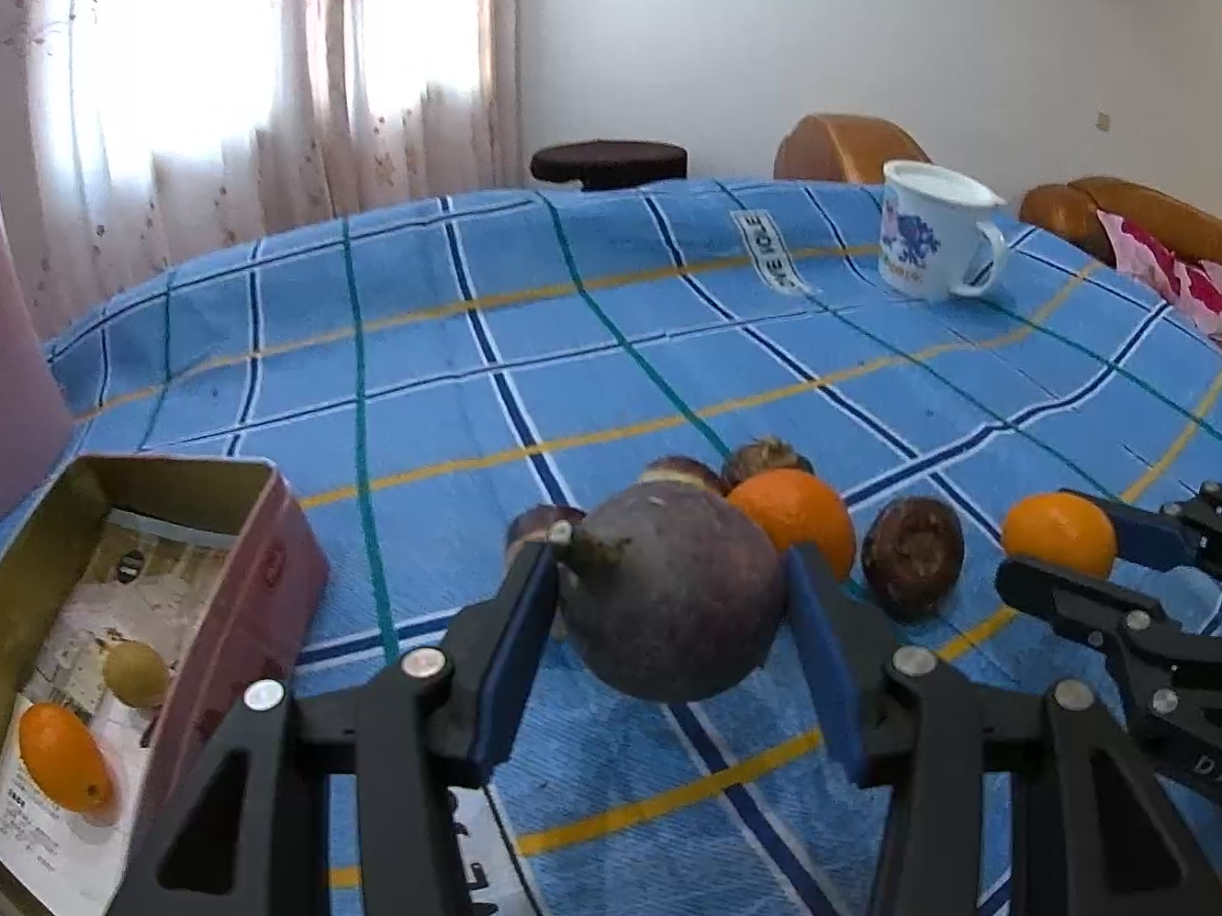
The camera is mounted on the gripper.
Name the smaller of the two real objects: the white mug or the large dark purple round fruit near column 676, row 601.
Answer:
large dark purple round fruit
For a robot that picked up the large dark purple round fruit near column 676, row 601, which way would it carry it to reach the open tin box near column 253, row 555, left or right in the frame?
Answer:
left
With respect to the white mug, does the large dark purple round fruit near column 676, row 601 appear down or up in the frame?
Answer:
down
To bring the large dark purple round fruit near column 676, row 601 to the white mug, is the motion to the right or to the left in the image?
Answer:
right
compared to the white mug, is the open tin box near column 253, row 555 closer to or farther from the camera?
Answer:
closer
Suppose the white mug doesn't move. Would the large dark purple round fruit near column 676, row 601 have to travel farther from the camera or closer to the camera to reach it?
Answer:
farther
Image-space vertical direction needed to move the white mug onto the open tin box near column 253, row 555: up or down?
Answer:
down
